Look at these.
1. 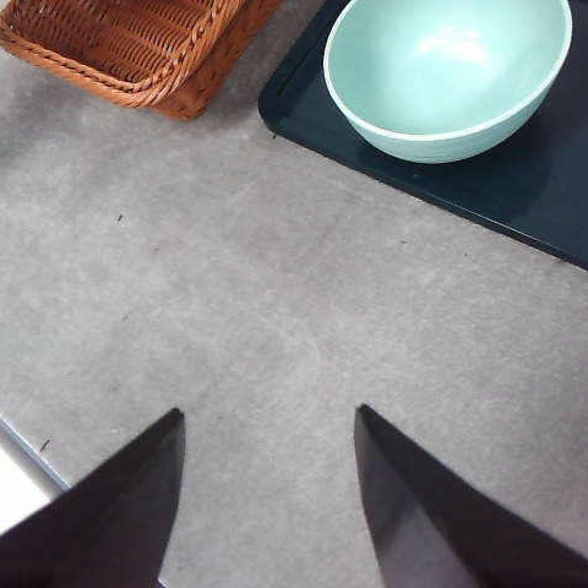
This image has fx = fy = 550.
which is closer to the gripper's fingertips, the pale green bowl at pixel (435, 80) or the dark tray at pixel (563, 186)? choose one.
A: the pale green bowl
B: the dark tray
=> B
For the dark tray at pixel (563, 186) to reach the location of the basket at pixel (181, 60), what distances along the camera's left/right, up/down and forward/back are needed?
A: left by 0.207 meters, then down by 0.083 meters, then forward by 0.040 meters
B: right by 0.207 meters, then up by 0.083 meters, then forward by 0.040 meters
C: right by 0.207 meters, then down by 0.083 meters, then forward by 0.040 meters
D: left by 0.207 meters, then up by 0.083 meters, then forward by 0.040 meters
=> D
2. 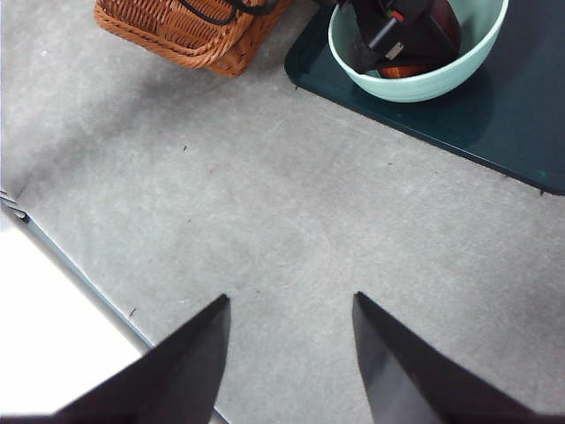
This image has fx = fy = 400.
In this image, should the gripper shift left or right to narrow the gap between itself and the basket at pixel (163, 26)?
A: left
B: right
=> A
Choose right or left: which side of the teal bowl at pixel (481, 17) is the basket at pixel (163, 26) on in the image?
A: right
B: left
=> B
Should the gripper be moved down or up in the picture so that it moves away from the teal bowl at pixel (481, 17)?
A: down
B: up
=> A
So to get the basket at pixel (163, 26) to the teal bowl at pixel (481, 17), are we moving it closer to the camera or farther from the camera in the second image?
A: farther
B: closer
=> B
